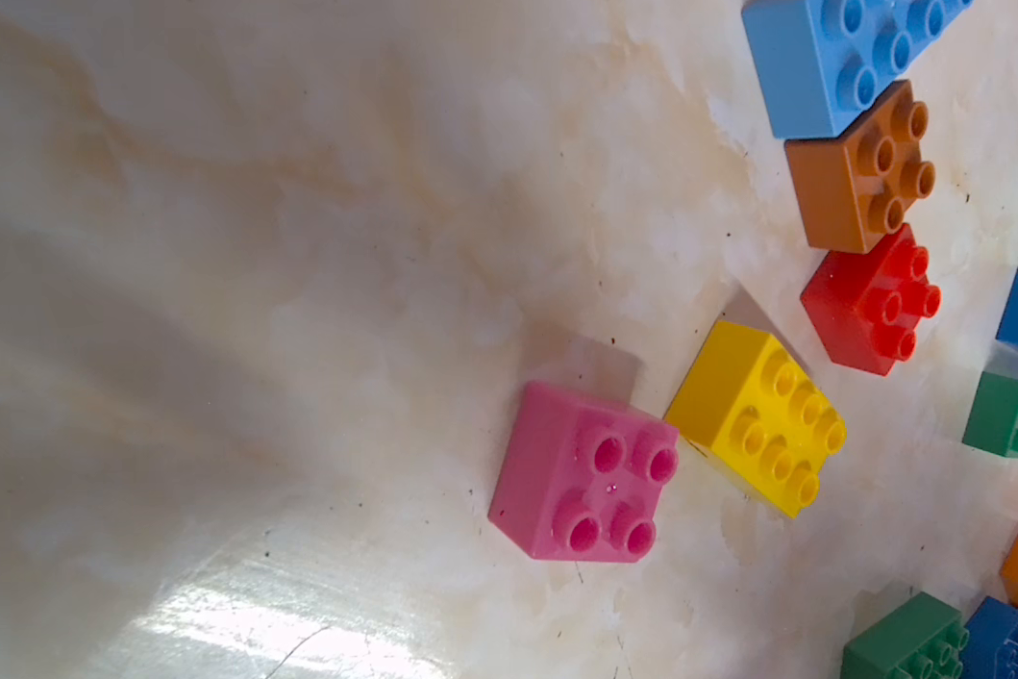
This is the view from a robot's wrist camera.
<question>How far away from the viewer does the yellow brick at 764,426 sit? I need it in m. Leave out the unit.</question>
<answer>0.158</answer>
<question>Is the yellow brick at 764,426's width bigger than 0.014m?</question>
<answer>yes</answer>
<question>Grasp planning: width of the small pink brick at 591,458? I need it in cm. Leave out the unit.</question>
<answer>3.5</answer>
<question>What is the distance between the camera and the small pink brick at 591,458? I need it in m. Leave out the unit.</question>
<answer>0.125</answer>
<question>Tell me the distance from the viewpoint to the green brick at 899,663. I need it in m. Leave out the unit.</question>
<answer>0.258</answer>
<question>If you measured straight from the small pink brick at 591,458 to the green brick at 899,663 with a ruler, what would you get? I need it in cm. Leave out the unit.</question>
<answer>20.1</answer>
